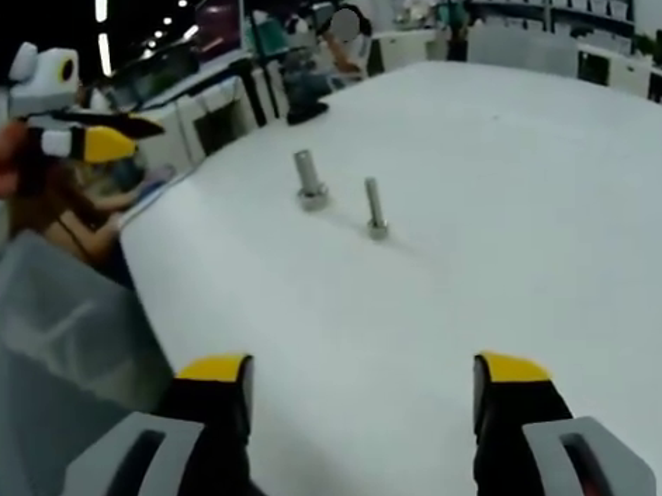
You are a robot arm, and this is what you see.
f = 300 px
Along the optical axis, the surface at x=339, y=226 is offset behind the surface at x=335, y=412 by 14.0 centimeters.
From the look of it, the surface at x=449, y=27 is 272.0 centimeters from the camera.
As the crow flies, the surface at x=531, y=27 to the surface at x=113, y=134 is 487.4 centimeters.
When the surface at x=602, y=246 and the surface at x=531, y=27 are compared by distance to the camera, the closer is the surface at x=602, y=246.
The picture puts the surface at x=113, y=134 at a depth of 18.1 centimeters.
The real-world distance between the surface at x=321, y=384 and the surface at x=602, y=246 is approximately 27.5 centimeters.
